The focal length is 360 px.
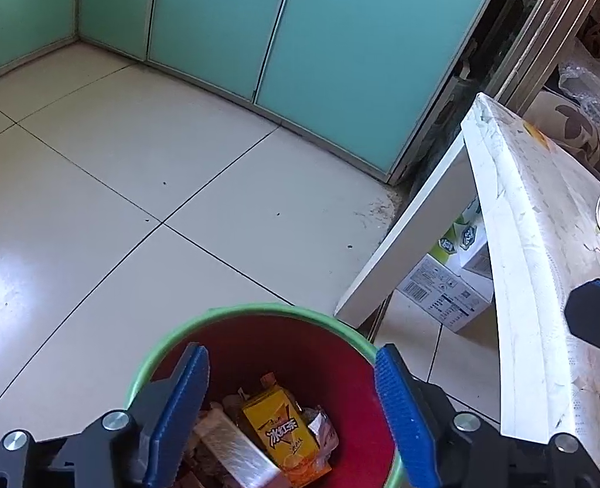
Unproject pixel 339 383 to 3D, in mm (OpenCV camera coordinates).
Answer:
(45, 155, 380)

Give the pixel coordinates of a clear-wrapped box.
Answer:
(232, 454)

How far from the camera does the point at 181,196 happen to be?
28.49 inches

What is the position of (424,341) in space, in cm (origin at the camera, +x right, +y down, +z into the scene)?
(25.3, 19.5, 68.0)

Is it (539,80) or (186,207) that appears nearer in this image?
(539,80)

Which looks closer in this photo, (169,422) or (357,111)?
(169,422)

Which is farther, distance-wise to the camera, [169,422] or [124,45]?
[124,45]

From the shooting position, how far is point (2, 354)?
409 millimetres

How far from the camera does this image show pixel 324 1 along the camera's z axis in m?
0.689

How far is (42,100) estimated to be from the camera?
795mm

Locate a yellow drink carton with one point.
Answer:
(277, 430)

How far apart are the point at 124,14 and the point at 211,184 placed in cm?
73.4

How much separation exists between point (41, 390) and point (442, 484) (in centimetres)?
57.1

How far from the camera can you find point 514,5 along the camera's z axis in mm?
674

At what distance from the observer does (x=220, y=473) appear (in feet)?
1.144

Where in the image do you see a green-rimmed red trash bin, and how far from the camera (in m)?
[350,353], 0.342 m

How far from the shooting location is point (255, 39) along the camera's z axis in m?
0.822

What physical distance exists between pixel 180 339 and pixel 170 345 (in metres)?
0.011

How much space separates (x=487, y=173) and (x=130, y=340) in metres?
0.532

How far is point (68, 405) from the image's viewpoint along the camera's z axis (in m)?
0.412
